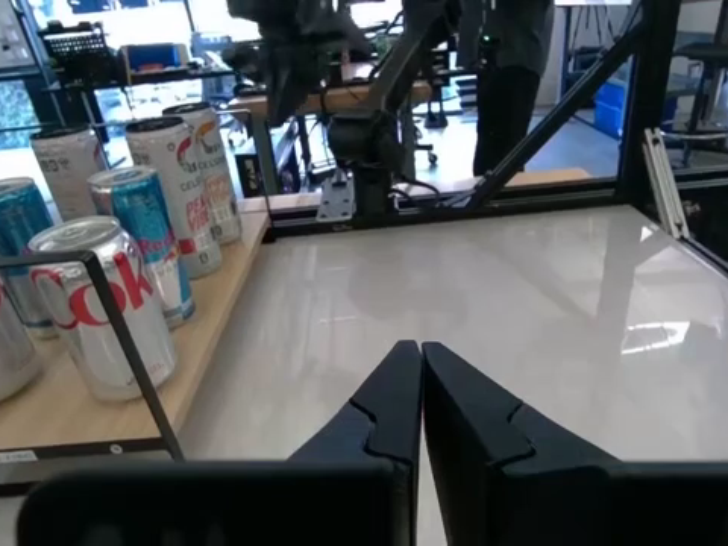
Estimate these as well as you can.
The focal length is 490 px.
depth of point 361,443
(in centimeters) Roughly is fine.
About 6 centimeters
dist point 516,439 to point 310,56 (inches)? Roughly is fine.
About 21 inches
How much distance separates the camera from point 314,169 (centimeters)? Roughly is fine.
About 257 centimeters
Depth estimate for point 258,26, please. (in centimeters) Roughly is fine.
About 52 centimeters
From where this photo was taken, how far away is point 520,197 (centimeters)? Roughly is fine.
About 71 centimeters
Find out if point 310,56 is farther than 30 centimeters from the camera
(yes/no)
Yes
